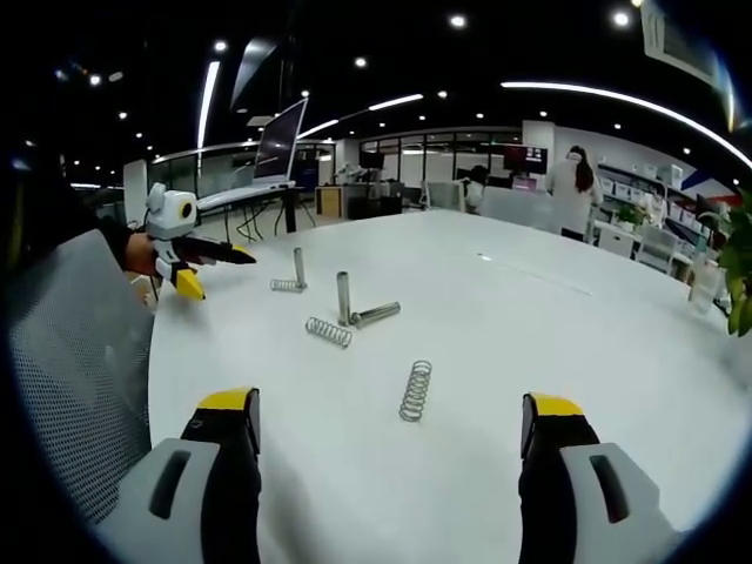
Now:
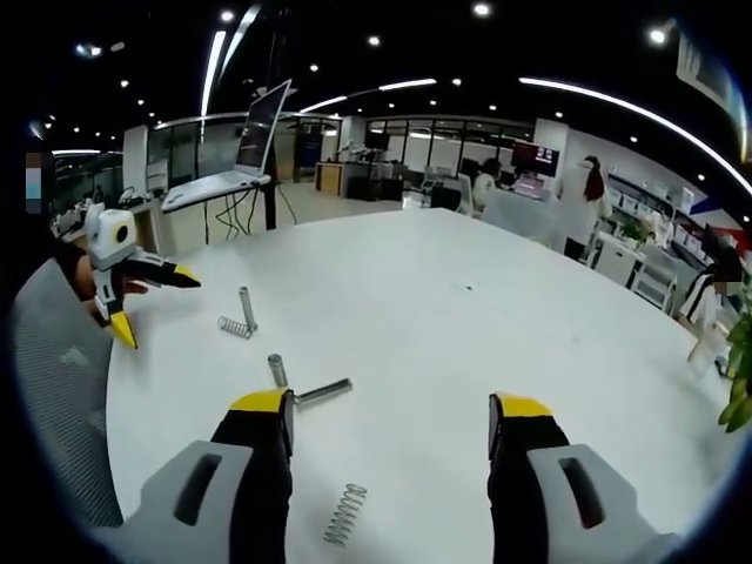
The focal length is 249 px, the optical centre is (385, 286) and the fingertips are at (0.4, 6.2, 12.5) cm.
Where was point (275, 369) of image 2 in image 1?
[343, 282]
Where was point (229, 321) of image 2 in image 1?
[281, 281]
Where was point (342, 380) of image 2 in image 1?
[393, 303]
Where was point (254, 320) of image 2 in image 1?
[304, 278]
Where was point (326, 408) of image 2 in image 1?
[382, 323]
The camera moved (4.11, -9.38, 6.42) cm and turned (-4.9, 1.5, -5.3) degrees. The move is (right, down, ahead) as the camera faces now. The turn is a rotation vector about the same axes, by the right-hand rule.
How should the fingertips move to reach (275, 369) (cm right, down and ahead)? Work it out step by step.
Match in image 1: (343, 282)
Lens distortion: too large to triangulate
Depth ≈ 17.6 cm
Right of the camera ≈ -8.8 cm
Down from the camera ≈ 6.6 cm
From the fingertips = (right, down, depth) - fingertips = (-8.8, 6.6, 17.6) - (0.4, 6.2, 12.5) = (-9.2, 0.4, 5.1) cm
Would the fingertips close on that exact spot? no
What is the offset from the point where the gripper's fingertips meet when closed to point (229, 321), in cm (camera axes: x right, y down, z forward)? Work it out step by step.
Match in image 1: (281, 281)
Lens distortion: too large to triangulate
Depth ≈ 27.5 cm
Right of the camera ≈ -20.3 cm
Down from the camera ≈ 4.5 cm
From the fingertips = (right, down, depth) - fingertips = (-20.3, 4.5, 27.5) - (0.4, 6.2, 12.5) = (-20.7, -1.7, 15.0) cm
Would the fingertips close on that exact spot? no
